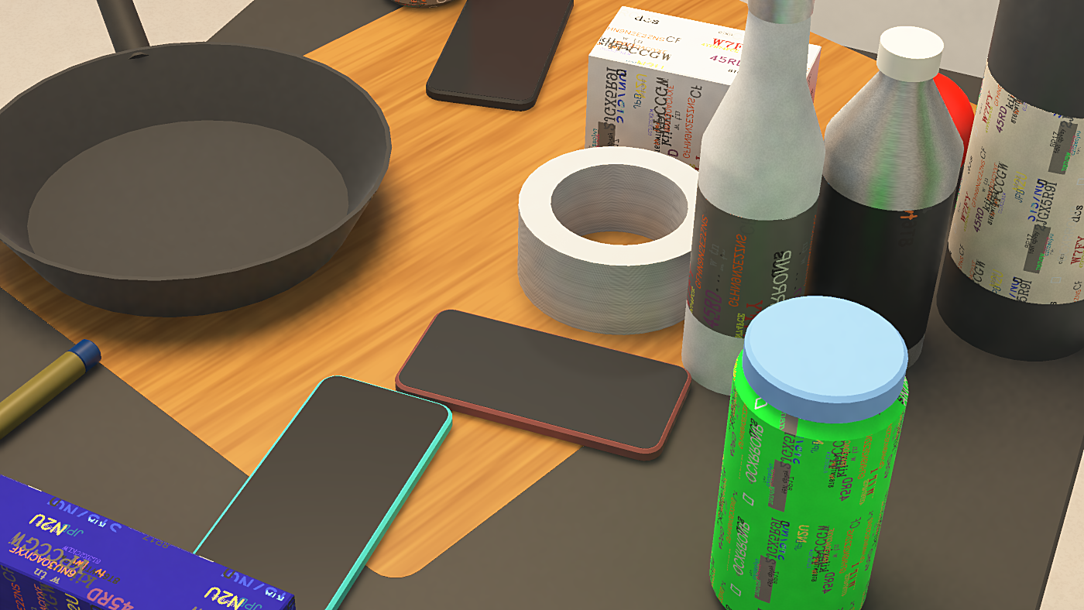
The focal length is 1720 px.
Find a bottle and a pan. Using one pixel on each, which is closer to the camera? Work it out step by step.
Bottle: at (753, 193), depth ≈ 81.6 cm
Pan: at (186, 172), depth ≈ 103.8 cm
Comparison: 81.6 < 103.8
Closer: bottle
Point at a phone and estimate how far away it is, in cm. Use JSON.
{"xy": [328, 490], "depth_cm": 82.9}
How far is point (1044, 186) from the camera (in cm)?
85.6
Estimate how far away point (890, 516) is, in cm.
83.4
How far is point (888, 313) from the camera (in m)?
0.883
